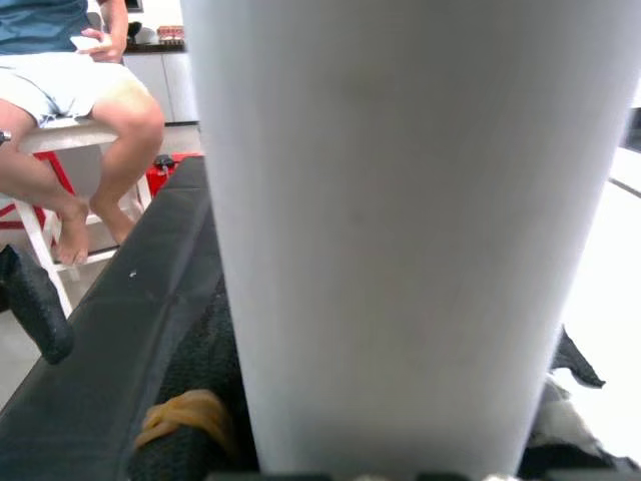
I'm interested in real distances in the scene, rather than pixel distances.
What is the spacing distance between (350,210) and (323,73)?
0.57 inches

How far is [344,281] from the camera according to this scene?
48mm

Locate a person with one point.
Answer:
(70, 80)

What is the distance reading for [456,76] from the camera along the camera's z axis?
3.7 centimetres

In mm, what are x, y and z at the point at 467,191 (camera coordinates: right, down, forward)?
(15, -5, 42)

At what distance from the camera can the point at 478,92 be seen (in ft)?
0.124

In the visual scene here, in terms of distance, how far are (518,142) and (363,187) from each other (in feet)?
0.052

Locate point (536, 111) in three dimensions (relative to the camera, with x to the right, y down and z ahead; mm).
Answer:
(21, -12, 39)

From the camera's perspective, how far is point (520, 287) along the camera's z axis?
0.048 meters

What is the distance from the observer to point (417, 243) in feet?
0.144

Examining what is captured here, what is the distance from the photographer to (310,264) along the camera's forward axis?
1.90 inches

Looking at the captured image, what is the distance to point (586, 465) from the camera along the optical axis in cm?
6.0

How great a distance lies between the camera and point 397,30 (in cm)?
3.6

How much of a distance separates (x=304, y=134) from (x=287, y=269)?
17 millimetres
